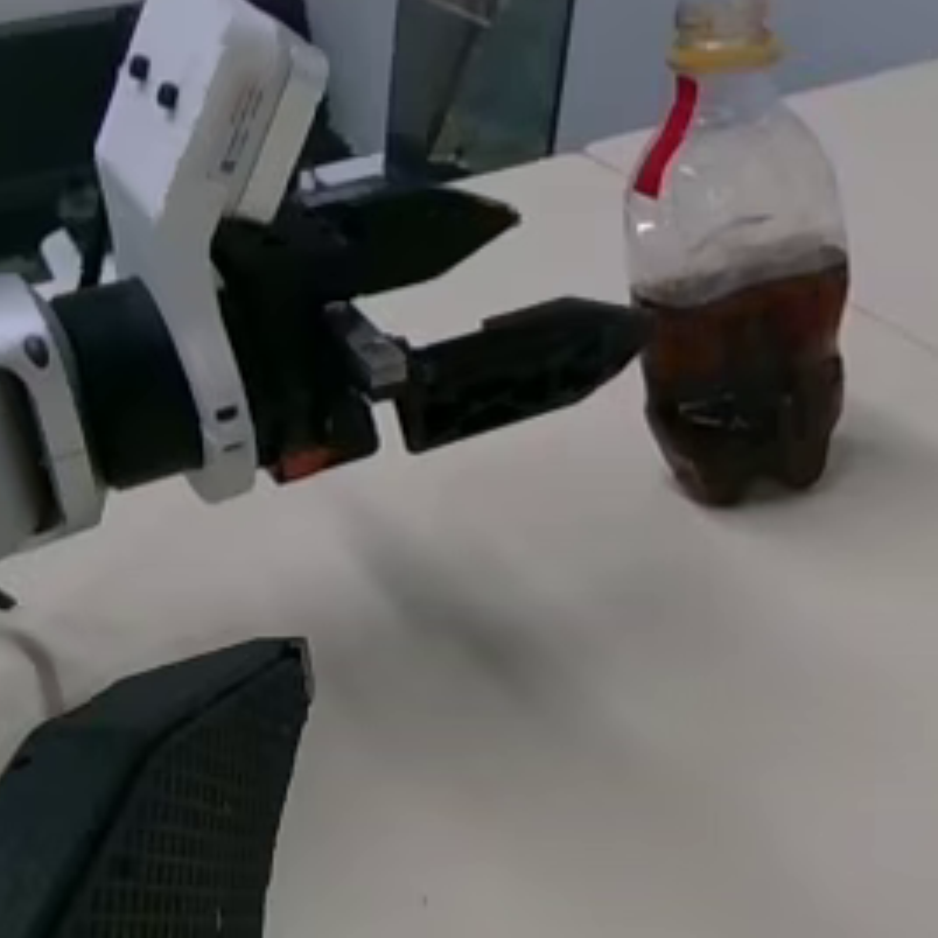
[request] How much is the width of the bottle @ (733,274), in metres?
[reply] 0.06
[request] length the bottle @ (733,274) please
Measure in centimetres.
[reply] 14
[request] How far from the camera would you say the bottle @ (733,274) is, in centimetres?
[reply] 39
